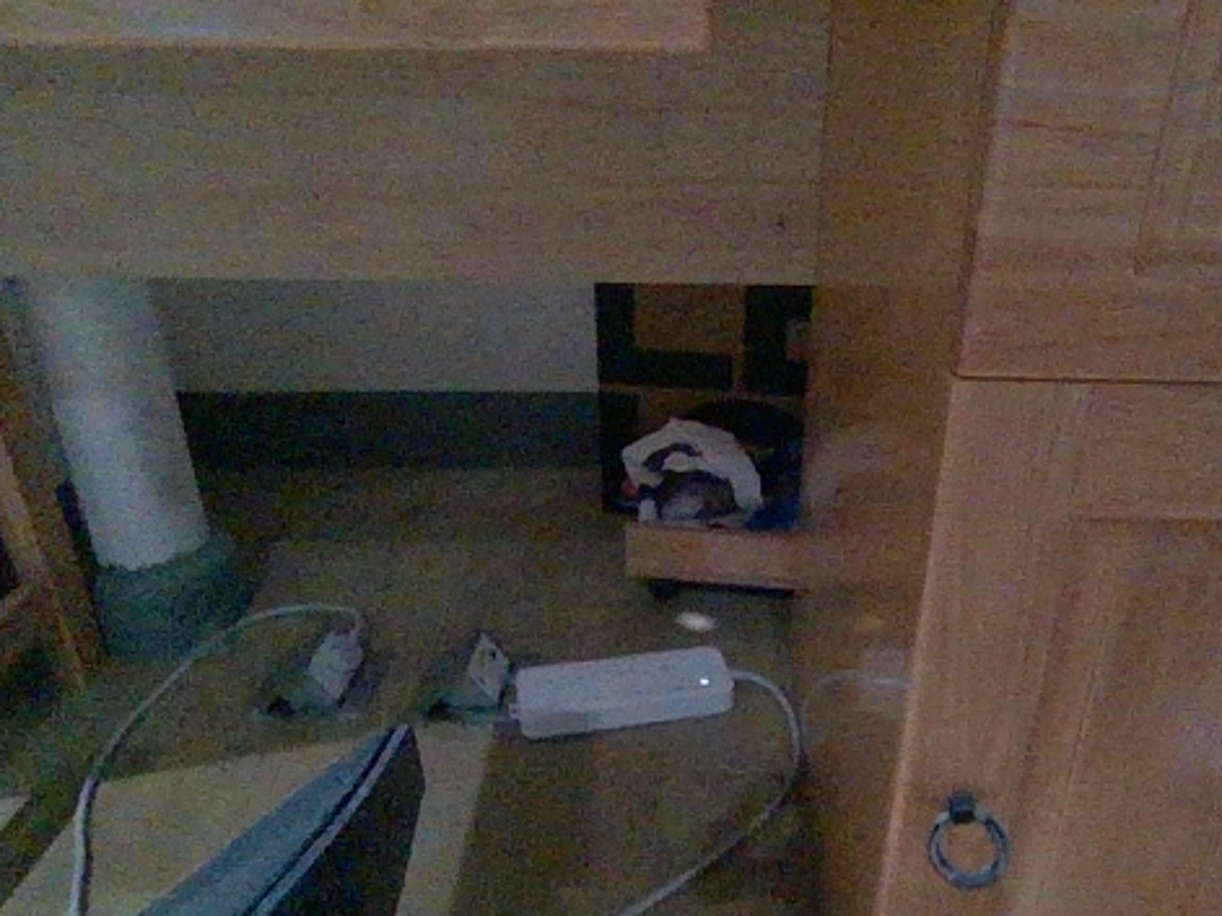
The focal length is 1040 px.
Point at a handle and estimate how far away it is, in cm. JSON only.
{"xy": [963, 810], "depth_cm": 53.4}
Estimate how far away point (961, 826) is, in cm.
54.0
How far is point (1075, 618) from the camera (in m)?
0.485
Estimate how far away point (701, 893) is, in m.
0.827
